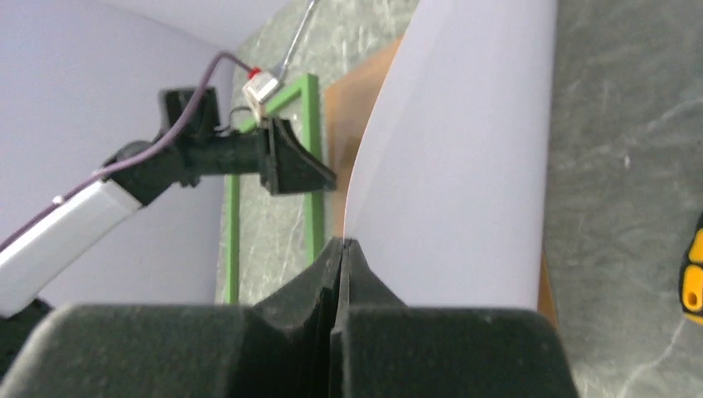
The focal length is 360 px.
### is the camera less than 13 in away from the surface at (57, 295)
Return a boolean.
false

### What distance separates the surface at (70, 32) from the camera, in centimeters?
75 cm

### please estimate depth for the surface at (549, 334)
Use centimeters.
3 cm

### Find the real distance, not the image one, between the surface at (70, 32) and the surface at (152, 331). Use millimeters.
991 mm

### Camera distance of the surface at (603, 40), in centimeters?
32 cm

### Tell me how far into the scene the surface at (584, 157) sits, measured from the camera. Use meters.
0.32 m

